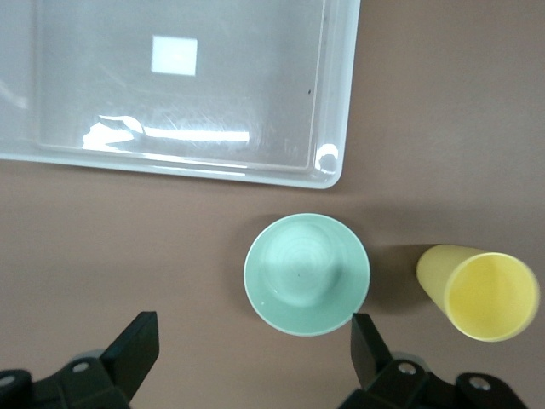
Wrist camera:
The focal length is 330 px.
Compared with the fingertips, the bowl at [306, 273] sits off to the side by 1.7 inches to the right.
The forward offset of the bowl from the gripper's fingertips along the gripper's axis is 7.6 inches.
Relative to the gripper, the cup is on the right.
